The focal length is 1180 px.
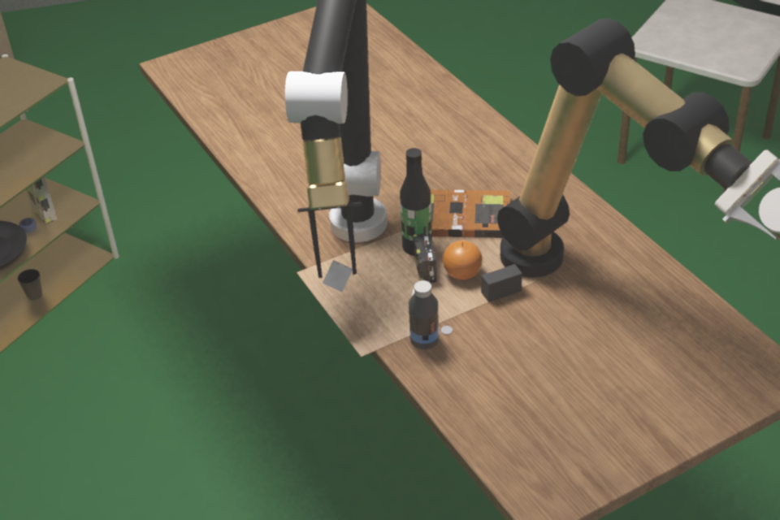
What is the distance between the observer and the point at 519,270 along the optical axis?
222.6cm

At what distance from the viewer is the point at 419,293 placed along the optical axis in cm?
207.3

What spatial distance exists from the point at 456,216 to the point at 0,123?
148.5 centimetres

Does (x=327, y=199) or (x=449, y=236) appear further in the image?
(x=449, y=236)

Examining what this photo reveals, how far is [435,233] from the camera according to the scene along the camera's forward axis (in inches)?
93.65

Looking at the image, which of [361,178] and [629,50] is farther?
[361,178]

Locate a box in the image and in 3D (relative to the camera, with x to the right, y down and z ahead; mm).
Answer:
(425,257), at (67, -4, 2247)

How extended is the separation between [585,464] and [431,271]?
0.51m

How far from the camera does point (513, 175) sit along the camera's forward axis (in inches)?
99.54

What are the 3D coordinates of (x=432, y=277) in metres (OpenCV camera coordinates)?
(0.082, 0.034, 2.271)

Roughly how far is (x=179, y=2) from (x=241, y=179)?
9.037ft

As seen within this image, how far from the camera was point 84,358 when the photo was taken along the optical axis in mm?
3481

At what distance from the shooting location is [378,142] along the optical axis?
2640 millimetres

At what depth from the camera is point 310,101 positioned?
2.02 metres

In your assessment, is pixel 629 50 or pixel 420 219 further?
pixel 420 219

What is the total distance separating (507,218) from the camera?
87.87 inches

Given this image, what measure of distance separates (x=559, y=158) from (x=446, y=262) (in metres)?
0.32

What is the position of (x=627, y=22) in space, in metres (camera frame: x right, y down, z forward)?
(0.963, -0.963, 4.790)
